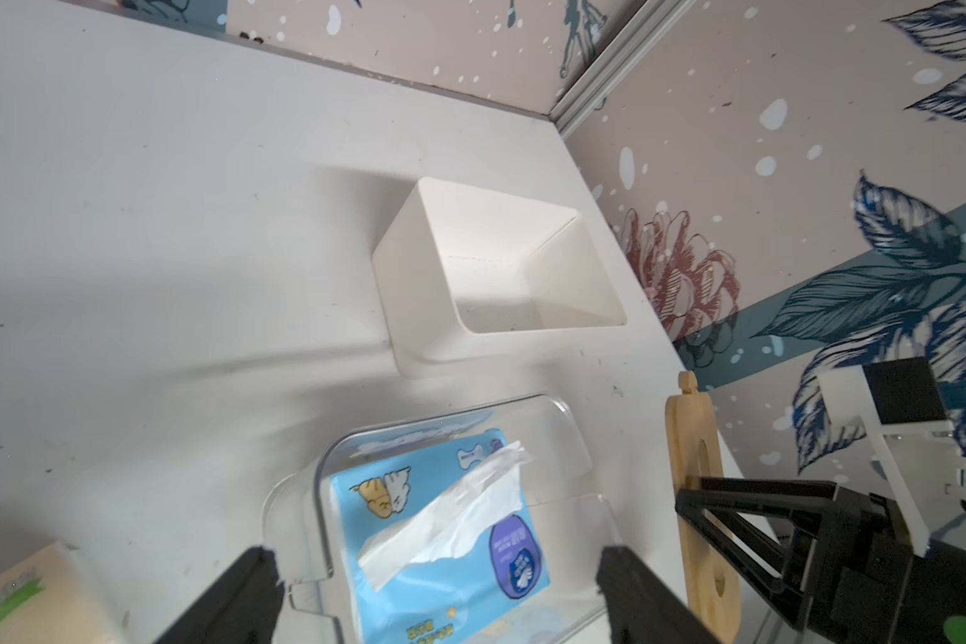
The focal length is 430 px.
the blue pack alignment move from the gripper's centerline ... right by 0.001 m, down by 0.142 m
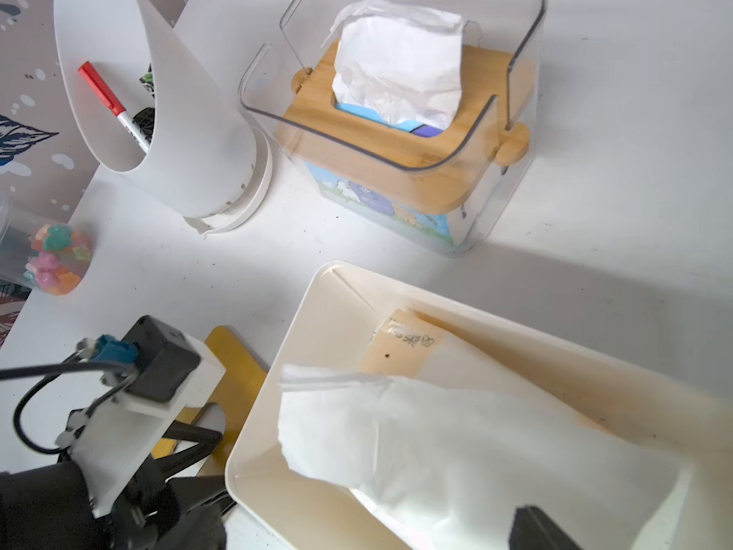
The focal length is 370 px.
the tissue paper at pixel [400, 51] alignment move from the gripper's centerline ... right by 0.019 m, up by 0.120 m
